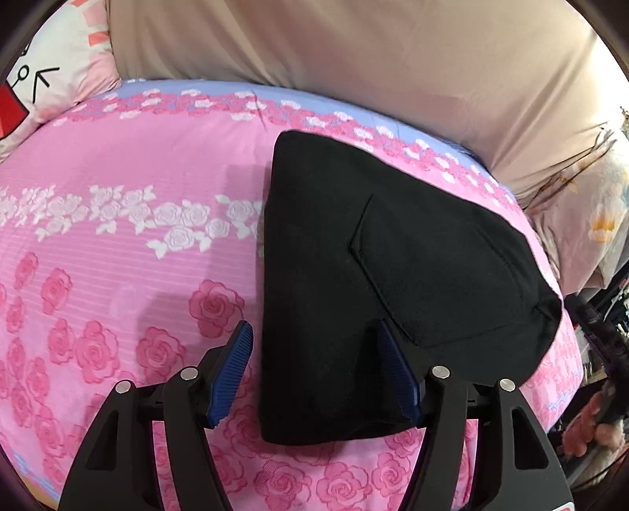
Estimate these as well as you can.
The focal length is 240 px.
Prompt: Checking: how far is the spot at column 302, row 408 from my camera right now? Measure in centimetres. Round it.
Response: Approximately 10 centimetres

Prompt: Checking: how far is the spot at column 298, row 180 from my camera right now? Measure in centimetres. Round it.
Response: Approximately 16 centimetres

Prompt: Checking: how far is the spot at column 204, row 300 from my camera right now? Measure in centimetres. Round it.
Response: Approximately 15 centimetres

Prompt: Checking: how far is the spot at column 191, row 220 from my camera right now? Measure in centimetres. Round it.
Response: Approximately 18 centimetres

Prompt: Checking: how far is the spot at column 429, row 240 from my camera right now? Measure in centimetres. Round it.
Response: Approximately 16 centimetres

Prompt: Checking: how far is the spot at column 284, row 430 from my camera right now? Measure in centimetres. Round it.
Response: Approximately 9 centimetres

